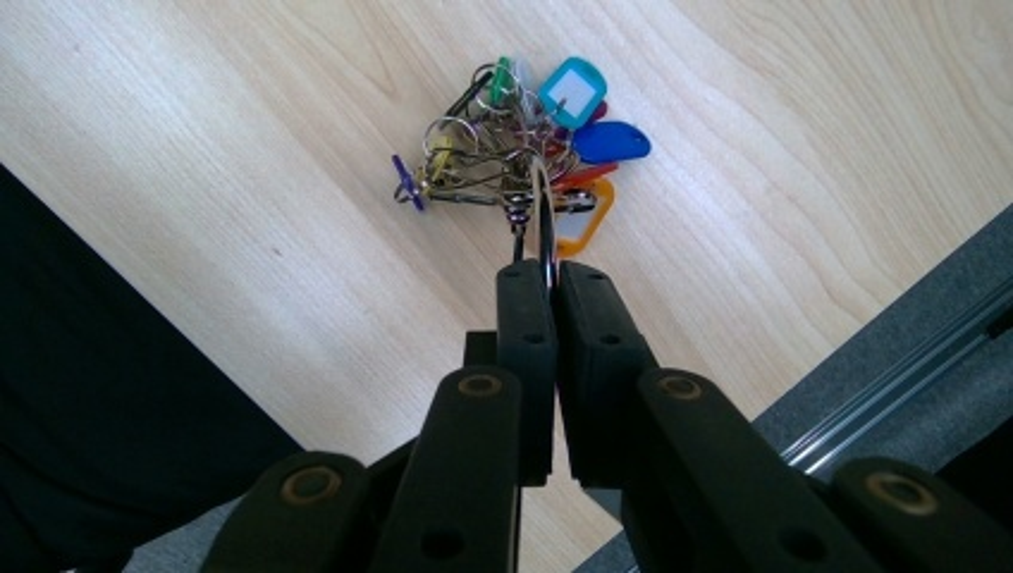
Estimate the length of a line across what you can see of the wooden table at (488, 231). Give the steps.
Actual size ≈ 41.4 cm
Edge pixels: (77, 231), (975, 231)
Apparent size = 975 − 77 = 898 px
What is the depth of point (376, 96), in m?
0.21
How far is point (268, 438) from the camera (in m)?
0.26
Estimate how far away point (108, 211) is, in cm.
20.8
